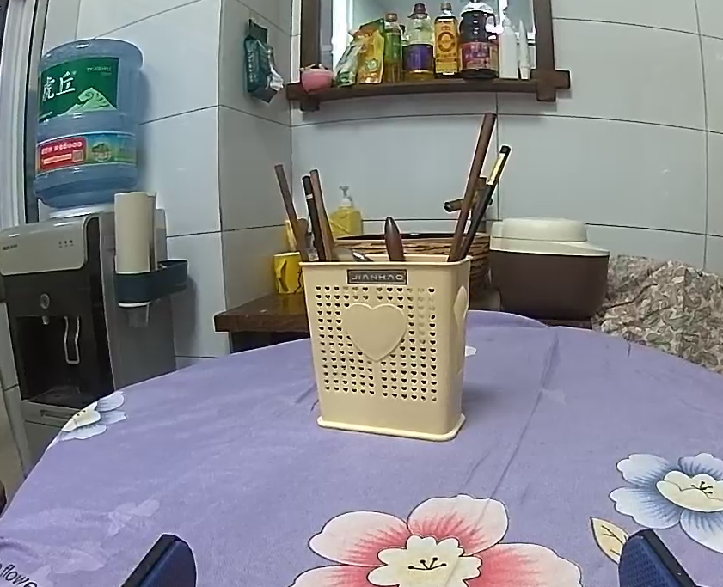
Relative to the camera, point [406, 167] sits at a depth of 144.1 centimeters.
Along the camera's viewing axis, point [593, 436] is 42.4 centimeters out.
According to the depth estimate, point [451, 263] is 41.5 centimeters from the camera.
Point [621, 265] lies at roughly 101.2 centimeters from the camera.
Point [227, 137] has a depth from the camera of 119.1 centimeters.
